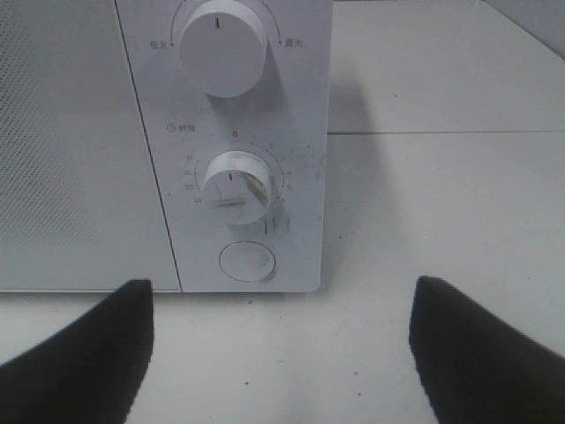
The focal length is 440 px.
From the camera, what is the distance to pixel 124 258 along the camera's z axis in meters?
0.283

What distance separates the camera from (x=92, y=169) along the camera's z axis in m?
0.243

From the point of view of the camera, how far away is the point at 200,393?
261 millimetres

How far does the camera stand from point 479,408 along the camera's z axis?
8.6 centimetres

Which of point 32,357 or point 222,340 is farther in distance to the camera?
point 222,340

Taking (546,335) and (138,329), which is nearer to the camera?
(138,329)

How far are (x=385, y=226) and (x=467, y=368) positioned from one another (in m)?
0.292

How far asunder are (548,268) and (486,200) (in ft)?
0.287

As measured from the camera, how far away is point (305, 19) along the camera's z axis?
0.630ft

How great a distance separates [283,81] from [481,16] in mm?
839

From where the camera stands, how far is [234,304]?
313 mm

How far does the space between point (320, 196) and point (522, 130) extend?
1.213 feet

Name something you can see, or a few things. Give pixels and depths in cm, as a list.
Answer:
- timer knob (236, 185): 22.5 cm
- button (246, 262): 28.0 cm

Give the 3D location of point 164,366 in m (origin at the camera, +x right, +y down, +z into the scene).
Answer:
(-0.073, 0.106, 0.276)

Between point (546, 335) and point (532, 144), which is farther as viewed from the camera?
point (532, 144)

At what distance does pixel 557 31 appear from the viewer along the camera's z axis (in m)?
0.694

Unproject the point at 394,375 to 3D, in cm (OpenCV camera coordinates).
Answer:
(6.7, 10.9, 26.7)

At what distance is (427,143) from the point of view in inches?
19.27
